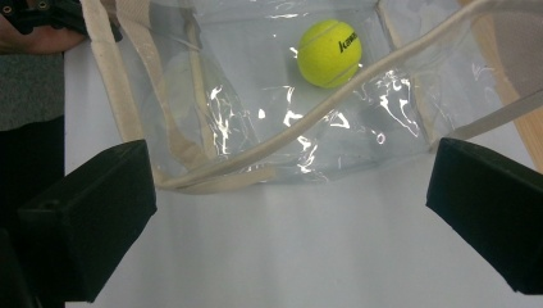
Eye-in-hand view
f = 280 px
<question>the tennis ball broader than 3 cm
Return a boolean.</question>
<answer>true</answer>
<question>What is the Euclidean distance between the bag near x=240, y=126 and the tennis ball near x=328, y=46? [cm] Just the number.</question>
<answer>12.1</answer>
